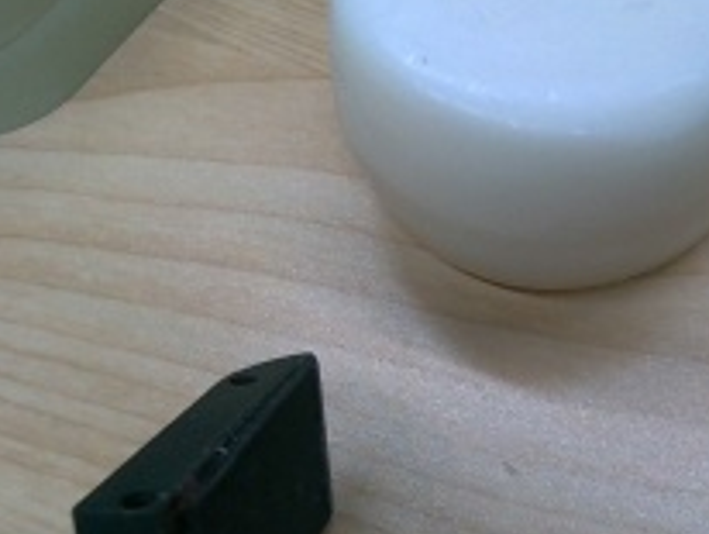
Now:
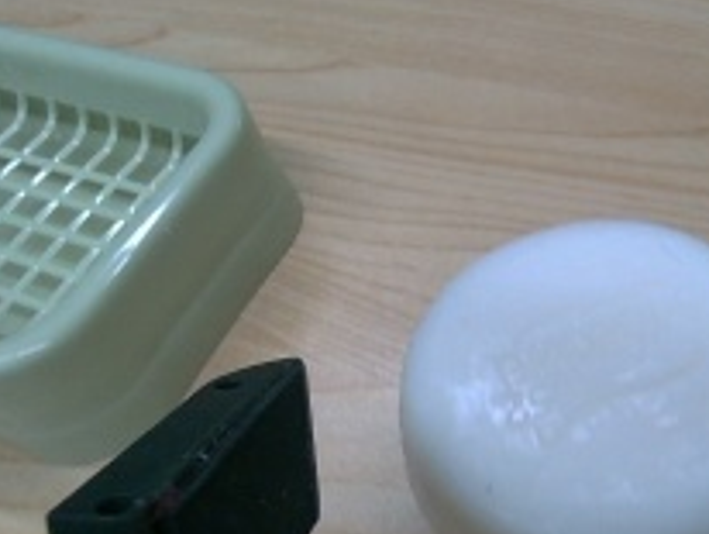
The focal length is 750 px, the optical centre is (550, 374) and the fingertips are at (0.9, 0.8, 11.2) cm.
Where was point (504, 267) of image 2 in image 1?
out of view
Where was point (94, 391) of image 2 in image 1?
out of view
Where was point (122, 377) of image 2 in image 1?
[6, 23]
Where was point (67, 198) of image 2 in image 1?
out of view
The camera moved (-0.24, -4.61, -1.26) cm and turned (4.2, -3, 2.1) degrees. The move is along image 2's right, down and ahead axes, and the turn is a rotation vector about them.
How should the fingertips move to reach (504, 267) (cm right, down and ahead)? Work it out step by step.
In image 1: out of view, so can't triangulate
Depth by eye ≈ 12.5 cm
Right of the camera = (x − centre x) × depth ÷ focal length = (504 − 550) × 12.5 ÷ 750 = -0.8 cm
Down from the camera = (y − centre y) × depth ÷ focal length = (267 − 374) × 12.5 ÷ 750 = -1.8 cm
Offset = (right, down, depth) − fingertips = (-0.8, -1.8, 12.5) − (0.9, 0.8, 11.2) = (-1.7, -2.6, 1.3) cm
Between the fingers? no
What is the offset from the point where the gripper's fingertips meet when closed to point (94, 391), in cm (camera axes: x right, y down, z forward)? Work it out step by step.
In image 1: out of view, so can't triangulate
Depth by eye ≈ 14.1 cm
Right of the camera = (x − centre x) × depth ÷ focal length = (94 − 550) × 14.1 ÷ 750 = -8.6 cm
Down from the camera = (y − centre y) × depth ÷ focal length = (391 − 374) × 14.1 ÷ 750 = 0.3 cm
Offset = (right, down, depth) − fingertips = (-8.6, 0.3, 14.1) − (0.9, 0.8, 11.2) = (-9.5, -0.5, 2.9) cm
Between the fingers? no
